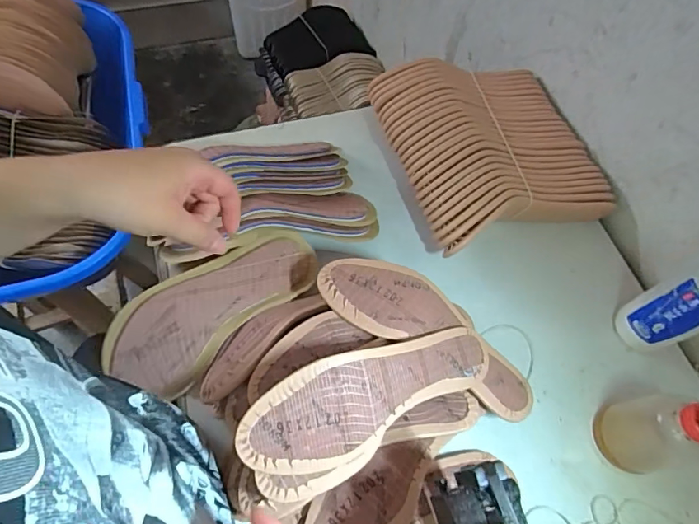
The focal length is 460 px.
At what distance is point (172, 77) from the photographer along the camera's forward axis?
1758mm

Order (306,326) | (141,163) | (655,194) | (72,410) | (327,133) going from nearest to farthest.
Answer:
1. (72,410)
2. (141,163)
3. (306,326)
4. (655,194)
5. (327,133)

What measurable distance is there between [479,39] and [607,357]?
0.506 m

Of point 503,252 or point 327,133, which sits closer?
point 503,252

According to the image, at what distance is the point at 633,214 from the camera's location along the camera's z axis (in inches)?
20.70

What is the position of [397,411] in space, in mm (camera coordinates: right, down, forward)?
(38, 118, 366)

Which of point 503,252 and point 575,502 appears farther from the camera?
point 503,252

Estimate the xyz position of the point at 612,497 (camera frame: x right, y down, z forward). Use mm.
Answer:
(245, 219, 432)

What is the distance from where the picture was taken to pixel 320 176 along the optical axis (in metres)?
0.550

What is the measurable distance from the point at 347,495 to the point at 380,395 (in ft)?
0.303

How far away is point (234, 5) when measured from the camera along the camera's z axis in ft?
5.257

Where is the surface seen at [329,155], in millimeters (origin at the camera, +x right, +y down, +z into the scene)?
(-25, -131, 570)

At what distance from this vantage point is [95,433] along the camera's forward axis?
0.817ft

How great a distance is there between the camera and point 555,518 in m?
0.419

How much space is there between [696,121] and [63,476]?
1.791ft

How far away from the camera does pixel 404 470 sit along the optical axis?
1.253 ft

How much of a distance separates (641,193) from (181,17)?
69.18 inches

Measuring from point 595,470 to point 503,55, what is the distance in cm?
54.8

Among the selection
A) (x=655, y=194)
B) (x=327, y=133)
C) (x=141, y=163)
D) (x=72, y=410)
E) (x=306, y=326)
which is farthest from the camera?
(x=327, y=133)

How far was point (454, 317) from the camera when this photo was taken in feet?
1.417

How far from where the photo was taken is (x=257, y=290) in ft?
1.584

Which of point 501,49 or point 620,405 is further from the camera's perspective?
point 501,49

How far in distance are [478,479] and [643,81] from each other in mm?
427
